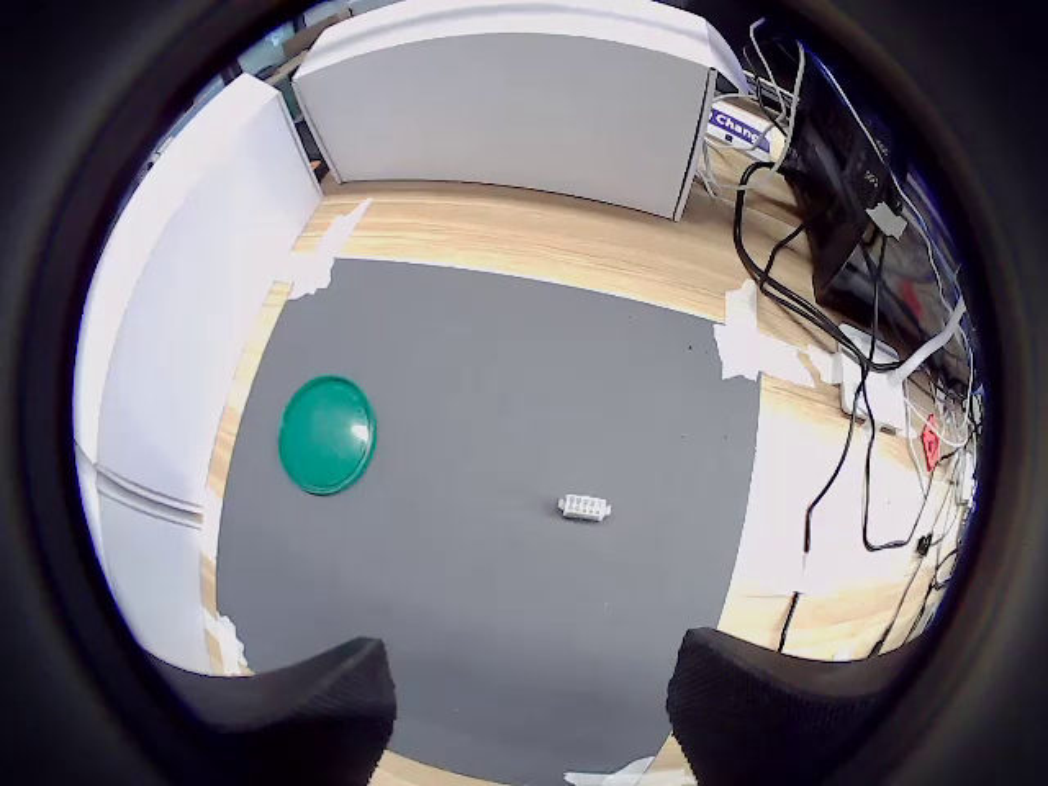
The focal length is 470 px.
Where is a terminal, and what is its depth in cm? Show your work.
Pixel: (583, 505)
Edge pixels: (557, 504), (609, 510)
Size in the image = sqrt((609 - 557)^2 + (510 - 504)^2) = 52 px
Real size: about 3.1 cm
Depth = focal length * real size / size in the image = 470 * 3.1 / 52 = 28.0 cm
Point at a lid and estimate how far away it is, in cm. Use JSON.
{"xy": [328, 433], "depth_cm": 30.5}
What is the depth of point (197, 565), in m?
0.269
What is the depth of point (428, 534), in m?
0.282
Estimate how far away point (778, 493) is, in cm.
27.3
